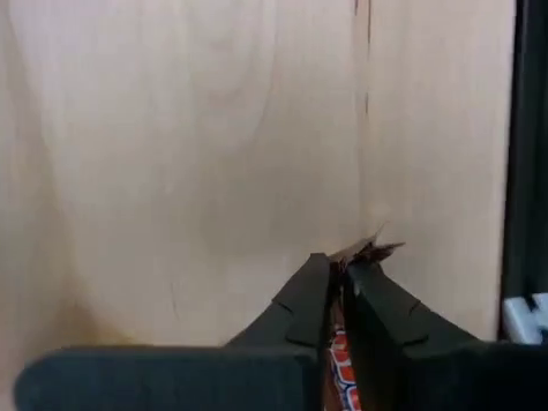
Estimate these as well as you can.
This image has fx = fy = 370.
Input: From the camera, how far is the candy bar at (338, 356)? Use cm. No need to be exact. Number only.
Output: 12
Input: Could you check if the black frame rail at (532, 148) is closer to the camera than 5.9 centimeters?
Output: no
Input: What distance is there between the candy bar at (338, 356) and the point at (412, 79)? Use cm. No need to be exact. Number only.
Output: 9
Input: Distance of the point at (351, 81) from camera < 20 centimeters?
Output: yes
Input: How far apart, point to point, are the black frame rail at (532, 148) and the point at (42, 107)? Use cm. No need to be exact. Number only.
Output: 16
Input: Distance from camera to the point at (42, 107) minus distance to the point at (390, 337): what is it? Use cm. No need to be exact. Number only.
Output: 5
Input: I want to know how far the point at (117, 264) is from the point at (351, 81). Use cm. No need to be exact. Number only.
Output: 9
